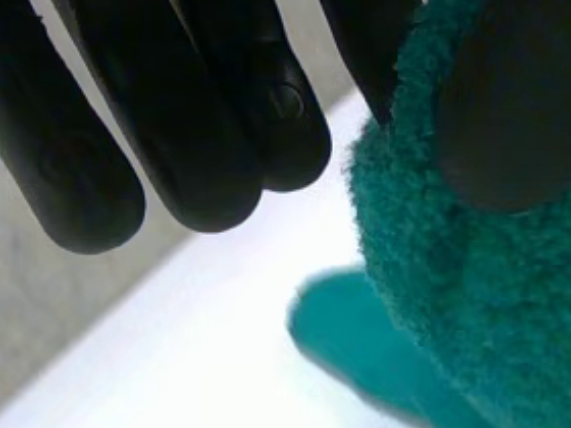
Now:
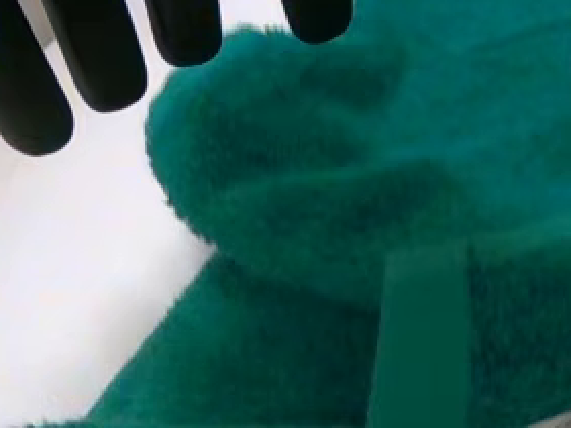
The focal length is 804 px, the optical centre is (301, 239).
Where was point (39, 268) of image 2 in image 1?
[207, 395]
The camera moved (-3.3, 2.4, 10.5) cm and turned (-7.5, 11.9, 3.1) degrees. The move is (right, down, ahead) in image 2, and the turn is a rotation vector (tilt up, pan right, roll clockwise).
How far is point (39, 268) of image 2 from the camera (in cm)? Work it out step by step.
Same point in image 1: (207, 395)
Lens distortion: small
Corrected for the turn = (207, 395) rotated by (7.5, -11.9, -3.1) degrees = (40, 302)
Parallax in y = 302 − 268 = 34 px
Pixels from centre = 302 − 239 = 63 px
Depth = (focal length × move down − pixels from centre × move ahead) ÷ parallax = (804 × 2.4 − 63 × 10.5) ÷ 34 = (1929.6 − 661.5) ÷ 34 = 1268.1 ÷ 34 = 37.3 cm
